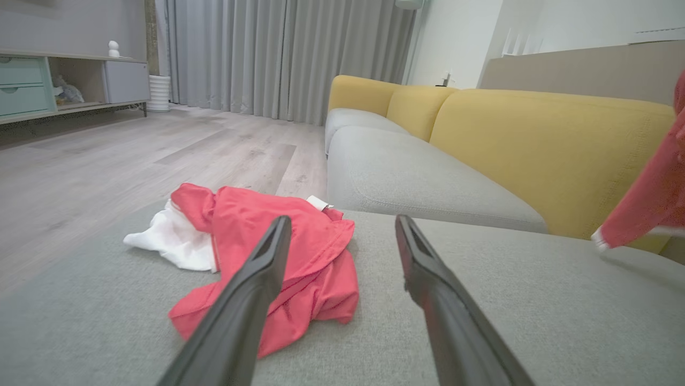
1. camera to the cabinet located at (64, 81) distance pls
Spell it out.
Six feet
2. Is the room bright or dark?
Bright, evenly lit
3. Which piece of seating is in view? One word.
Sofa
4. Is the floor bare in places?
Yes, it is
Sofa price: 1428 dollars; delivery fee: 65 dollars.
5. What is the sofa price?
1428 dollars
